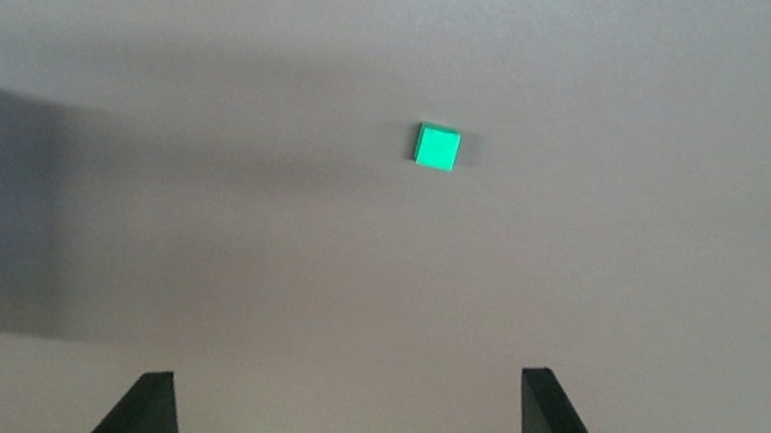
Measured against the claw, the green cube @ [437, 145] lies right.
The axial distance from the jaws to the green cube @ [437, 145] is 40.1 centimetres.
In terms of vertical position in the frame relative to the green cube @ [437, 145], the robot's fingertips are further down.
